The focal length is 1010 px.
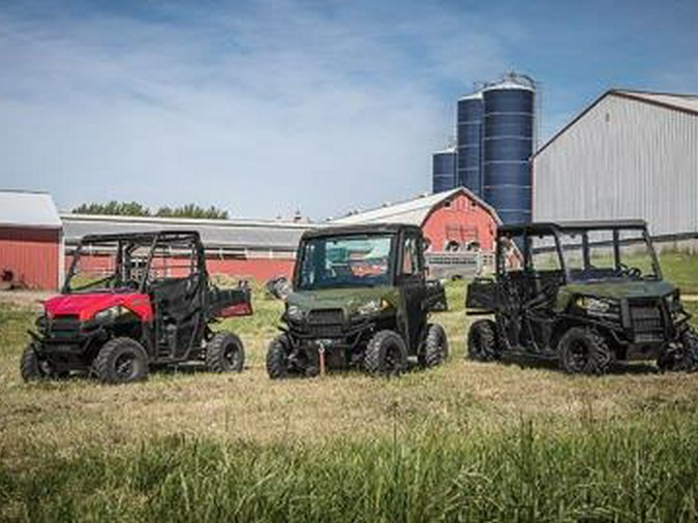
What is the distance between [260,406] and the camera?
32.1ft

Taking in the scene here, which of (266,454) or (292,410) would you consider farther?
(292,410)

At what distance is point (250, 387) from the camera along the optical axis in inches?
467

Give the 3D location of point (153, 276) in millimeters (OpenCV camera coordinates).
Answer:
(-2716, 208, 13978)

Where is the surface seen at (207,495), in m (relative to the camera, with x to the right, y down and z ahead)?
(-0.67, 1.11, 4.76)

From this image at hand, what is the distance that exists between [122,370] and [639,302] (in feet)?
21.9

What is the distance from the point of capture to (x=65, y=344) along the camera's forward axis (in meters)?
12.8

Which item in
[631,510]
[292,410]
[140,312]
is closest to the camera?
[631,510]

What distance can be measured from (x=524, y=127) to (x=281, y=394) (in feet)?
177

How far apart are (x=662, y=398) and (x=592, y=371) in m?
2.65

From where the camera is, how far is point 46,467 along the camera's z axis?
6.30m

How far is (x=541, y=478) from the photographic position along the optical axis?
5093mm

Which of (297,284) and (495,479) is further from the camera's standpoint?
(297,284)

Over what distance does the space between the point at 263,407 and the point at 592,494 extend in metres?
5.25

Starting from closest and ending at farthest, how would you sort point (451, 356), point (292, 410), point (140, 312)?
1. point (292, 410)
2. point (140, 312)
3. point (451, 356)

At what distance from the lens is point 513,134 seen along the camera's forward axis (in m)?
62.1

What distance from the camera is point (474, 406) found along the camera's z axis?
959cm

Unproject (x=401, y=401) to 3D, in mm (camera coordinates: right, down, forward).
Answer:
(522, 1388, 9961)

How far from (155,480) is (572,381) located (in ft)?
24.2

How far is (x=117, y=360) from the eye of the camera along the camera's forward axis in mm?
12572

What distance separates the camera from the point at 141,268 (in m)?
13.9

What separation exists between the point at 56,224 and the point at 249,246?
35.9 feet
